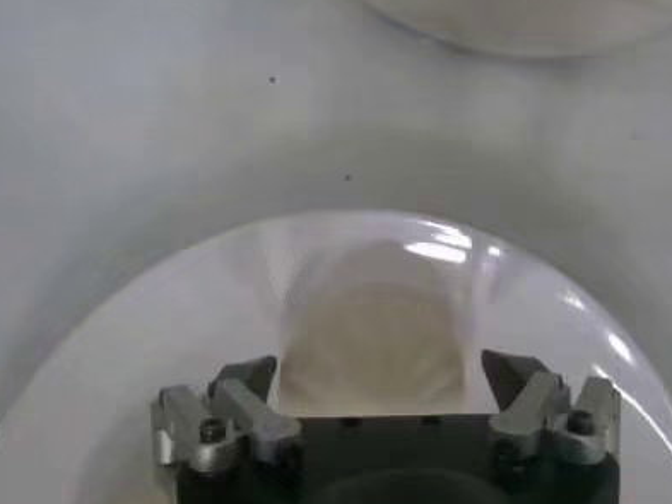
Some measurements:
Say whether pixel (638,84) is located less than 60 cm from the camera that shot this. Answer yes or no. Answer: yes
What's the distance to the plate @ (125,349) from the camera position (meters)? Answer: approx. 0.23 m
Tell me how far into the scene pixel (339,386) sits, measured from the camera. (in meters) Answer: approx. 0.25 m
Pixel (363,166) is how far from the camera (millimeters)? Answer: approx. 272 mm
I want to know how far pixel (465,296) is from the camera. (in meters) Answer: approx. 0.25 m
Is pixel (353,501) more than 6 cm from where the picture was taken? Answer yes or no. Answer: yes
